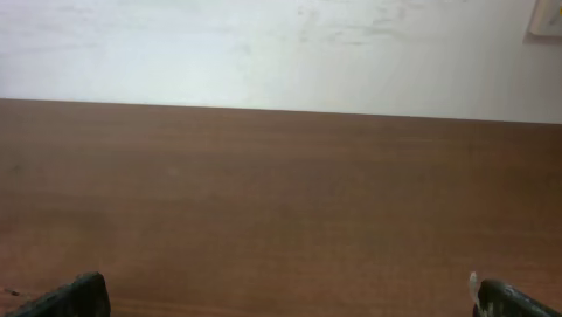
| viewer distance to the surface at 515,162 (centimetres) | 49.8 |
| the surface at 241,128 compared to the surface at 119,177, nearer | surface at 119,177 |
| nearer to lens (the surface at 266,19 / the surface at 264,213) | surface at 264,213 |
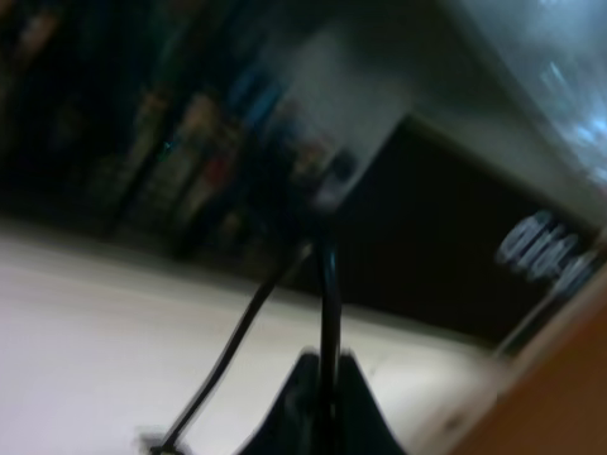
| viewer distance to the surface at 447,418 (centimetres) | 96.0 |
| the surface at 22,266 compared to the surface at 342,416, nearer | surface at 342,416 |
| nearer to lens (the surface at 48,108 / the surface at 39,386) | surface at 48,108 |
